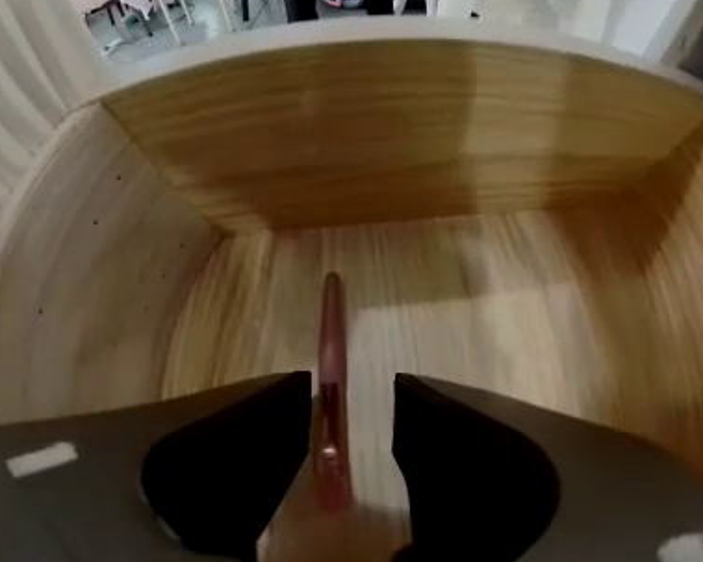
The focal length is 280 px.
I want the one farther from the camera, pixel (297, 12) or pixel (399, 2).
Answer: pixel (399, 2)
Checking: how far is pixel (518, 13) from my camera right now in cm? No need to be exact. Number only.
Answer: 53
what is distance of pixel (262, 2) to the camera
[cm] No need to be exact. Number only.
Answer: 129
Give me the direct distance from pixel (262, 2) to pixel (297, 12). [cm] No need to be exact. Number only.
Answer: 91
